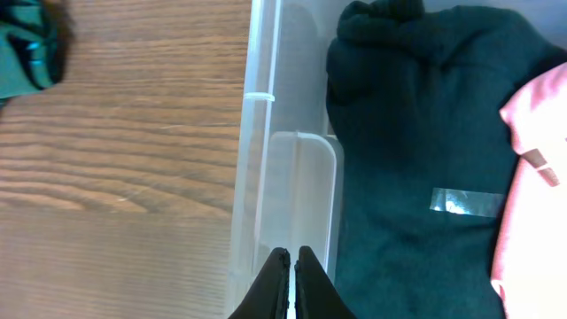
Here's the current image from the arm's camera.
Q1. distance from camera to point <43, 48>? Answer in a sentence.
A1. Looking through the camera, point <43, 48> is about 8.7 in away.

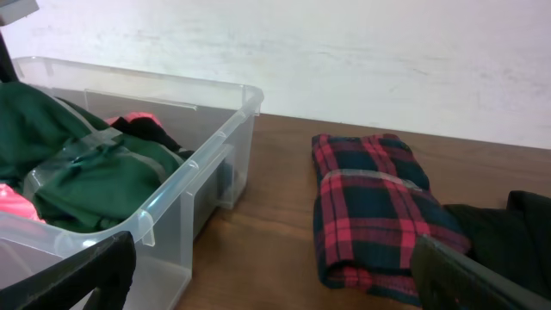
Q2. distance from camera to point <281, 41>? Answer in a sentence.
A2. Looking through the camera, point <281, 41> is about 21.7 in away.

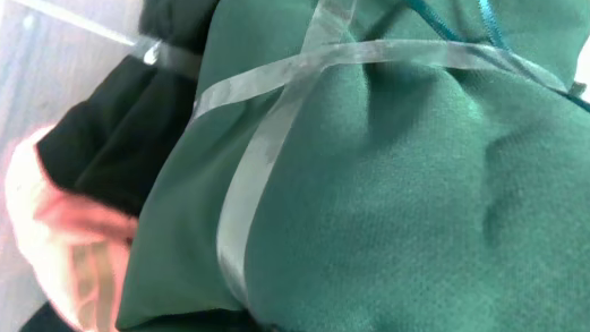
Q3. distance from camera to point <66, 235>? Answer in a sentence.
A3. Looking through the camera, point <66, 235> is about 6.7 in away.

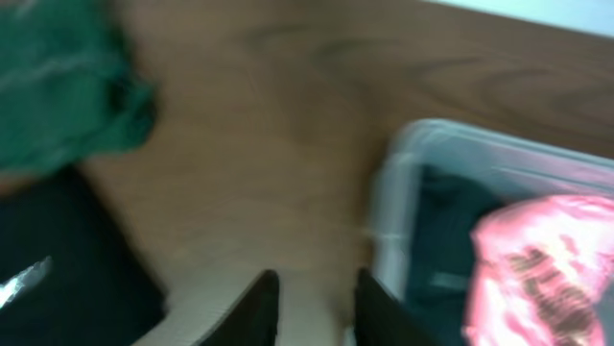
Q4. distance from camera to point <92, 153>? Answer in a sentence.
A4. Looking through the camera, point <92, 153> is about 11.7 in away.

